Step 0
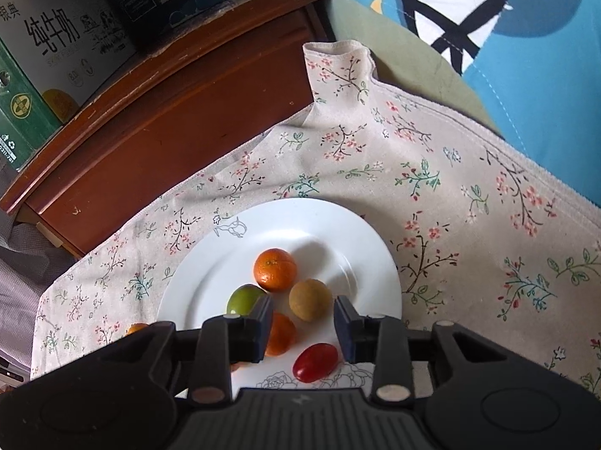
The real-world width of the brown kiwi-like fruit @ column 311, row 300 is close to 2.9 cm.
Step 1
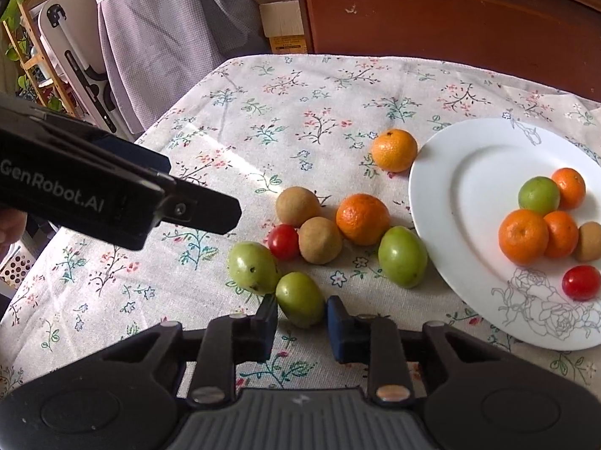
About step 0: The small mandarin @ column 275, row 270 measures 3.3 cm across.
